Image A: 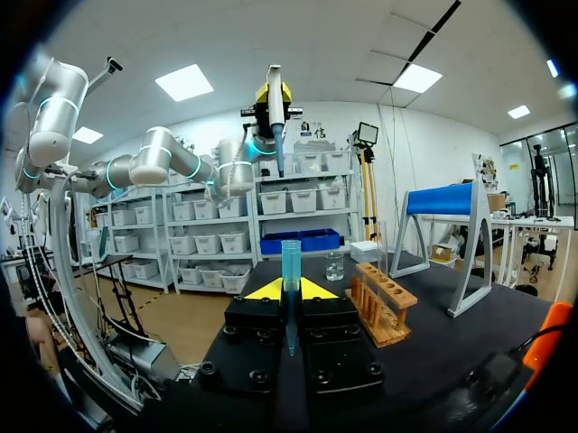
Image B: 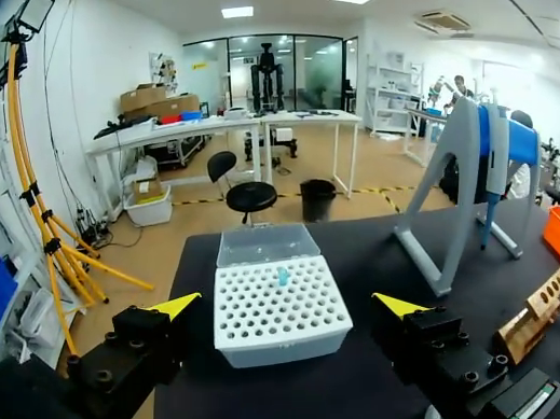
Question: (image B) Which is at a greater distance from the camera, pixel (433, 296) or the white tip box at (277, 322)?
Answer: Pixel (433, 296)

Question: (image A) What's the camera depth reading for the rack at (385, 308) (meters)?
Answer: Approx. 0.33 meters

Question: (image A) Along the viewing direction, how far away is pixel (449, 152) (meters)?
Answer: Approx. 2.62 meters

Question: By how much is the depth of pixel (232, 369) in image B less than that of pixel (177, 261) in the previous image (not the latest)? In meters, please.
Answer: 2.04 meters

